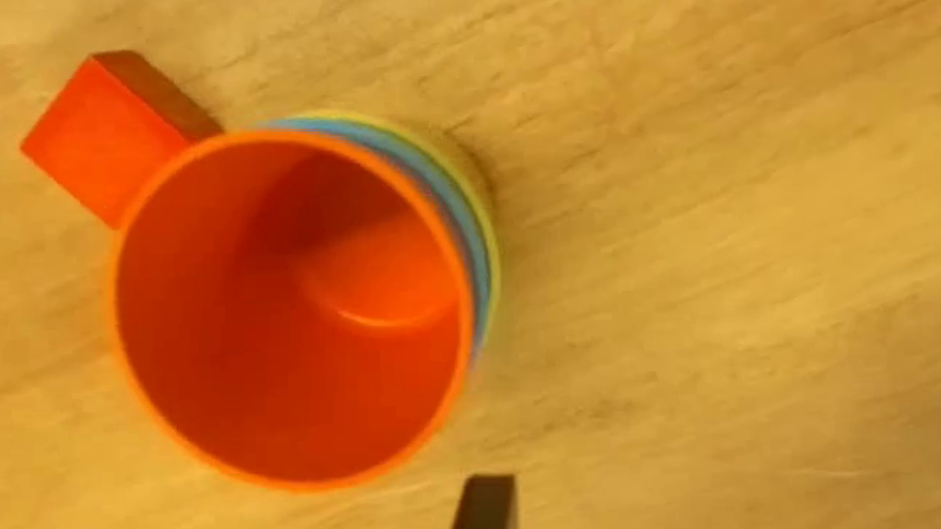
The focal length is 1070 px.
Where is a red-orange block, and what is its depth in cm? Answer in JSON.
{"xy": [117, 124], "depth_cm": 30.5}
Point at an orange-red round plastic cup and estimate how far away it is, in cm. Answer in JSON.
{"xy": [292, 285], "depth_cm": 33.5}
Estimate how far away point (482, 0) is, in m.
0.319
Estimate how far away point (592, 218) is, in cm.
34.1
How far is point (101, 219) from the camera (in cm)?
31.4
